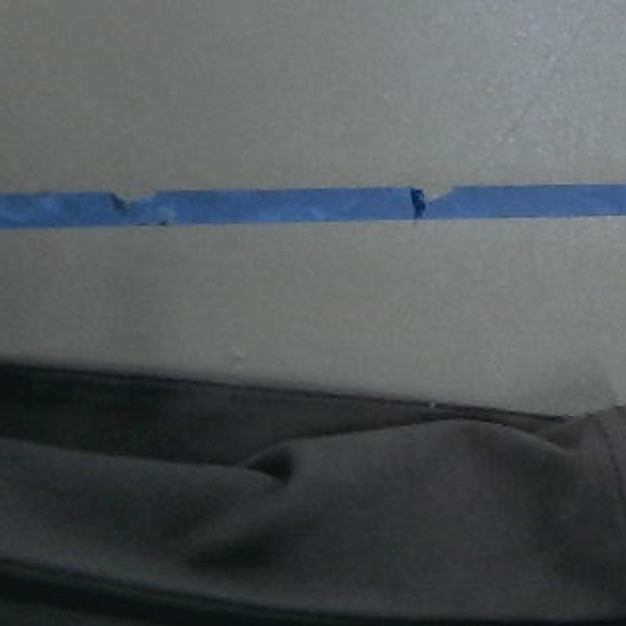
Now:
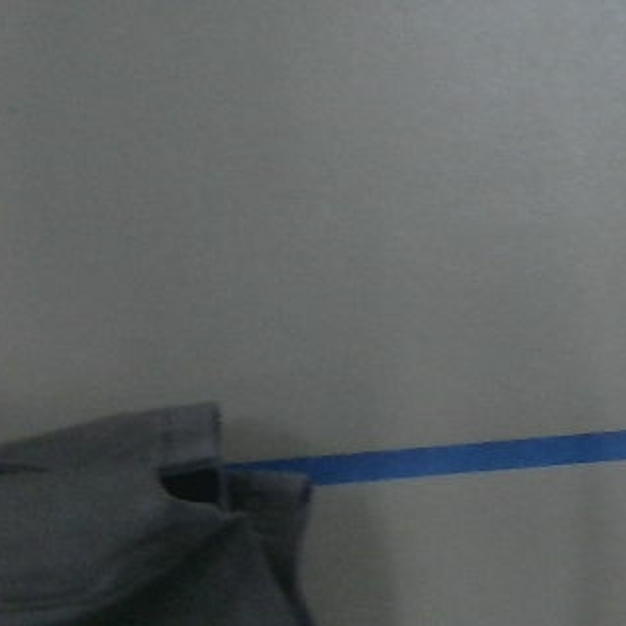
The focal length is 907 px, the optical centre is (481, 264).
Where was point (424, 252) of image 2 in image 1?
out of view
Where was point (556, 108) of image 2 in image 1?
out of view
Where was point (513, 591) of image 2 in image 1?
out of view
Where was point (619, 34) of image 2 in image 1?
out of view
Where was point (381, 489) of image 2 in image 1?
out of view
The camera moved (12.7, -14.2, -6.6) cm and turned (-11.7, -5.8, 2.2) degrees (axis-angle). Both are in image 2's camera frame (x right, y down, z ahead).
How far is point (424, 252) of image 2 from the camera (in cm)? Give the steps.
Same point in image 1: out of view, so can't triangulate
Depth by eye: about 32.5 cm
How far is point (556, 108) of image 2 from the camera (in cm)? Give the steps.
Same point in image 1: out of view, so can't triangulate
Depth by eye: about 33.6 cm
